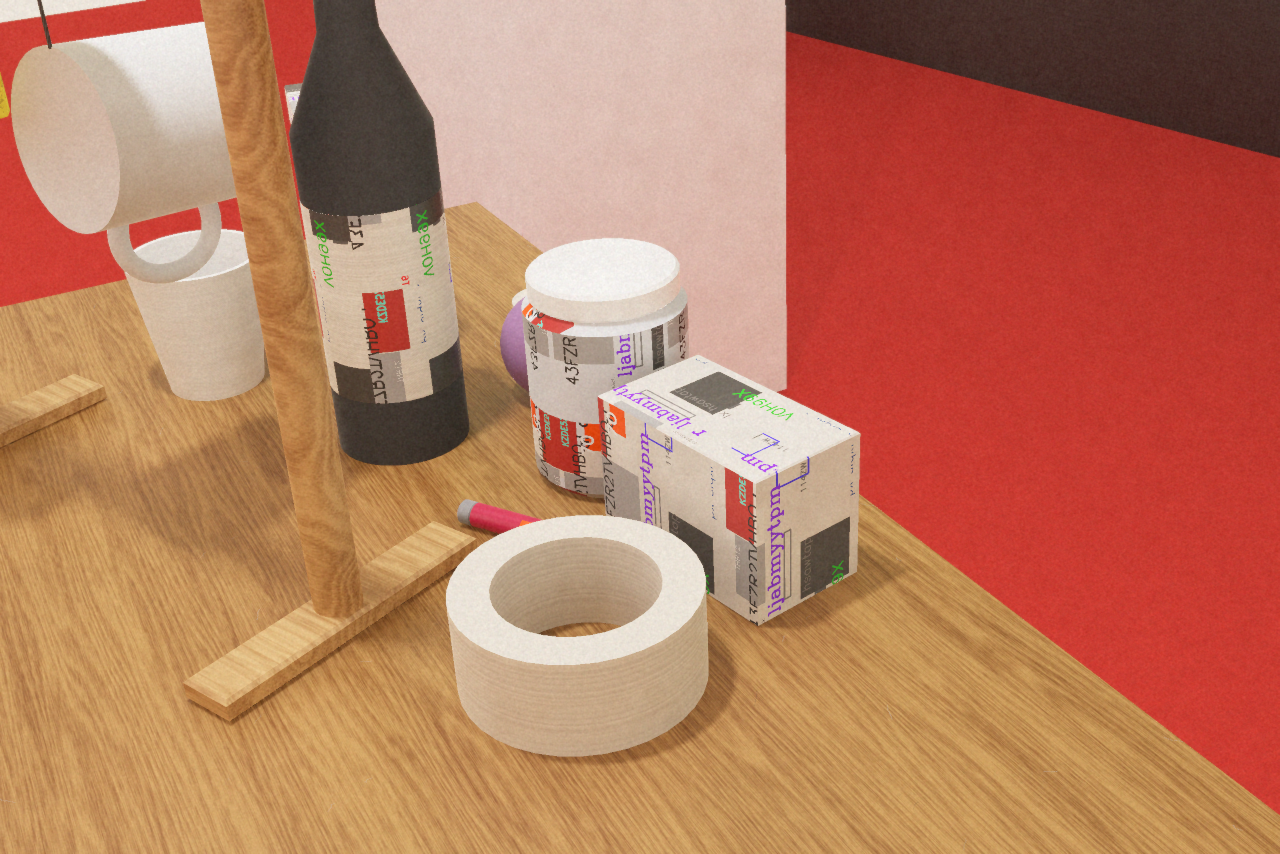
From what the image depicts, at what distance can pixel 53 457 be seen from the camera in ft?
2.923

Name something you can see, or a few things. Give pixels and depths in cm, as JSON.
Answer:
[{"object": "box", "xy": [735, 482], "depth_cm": 68.7}]

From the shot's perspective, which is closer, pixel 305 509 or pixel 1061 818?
pixel 1061 818

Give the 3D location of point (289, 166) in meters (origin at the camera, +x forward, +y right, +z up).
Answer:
(0.620, -0.142, 0.106)

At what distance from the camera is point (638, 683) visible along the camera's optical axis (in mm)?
630

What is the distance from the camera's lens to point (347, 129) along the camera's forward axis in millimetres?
772

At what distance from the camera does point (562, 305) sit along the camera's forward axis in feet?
2.520

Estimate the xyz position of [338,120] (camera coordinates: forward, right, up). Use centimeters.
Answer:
(77.2, -15.3, 15.5)

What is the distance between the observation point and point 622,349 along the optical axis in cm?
77.2

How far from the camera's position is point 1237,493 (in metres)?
2.031

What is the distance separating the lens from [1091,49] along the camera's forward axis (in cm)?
343.2

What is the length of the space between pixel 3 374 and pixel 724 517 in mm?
543

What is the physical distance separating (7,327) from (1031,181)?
2423mm

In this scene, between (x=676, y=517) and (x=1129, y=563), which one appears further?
(x=1129, y=563)

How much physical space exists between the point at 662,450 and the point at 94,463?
36.2cm

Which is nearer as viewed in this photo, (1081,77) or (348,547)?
(348,547)

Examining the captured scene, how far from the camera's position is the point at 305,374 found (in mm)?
656

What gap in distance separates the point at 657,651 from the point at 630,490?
14.6 centimetres
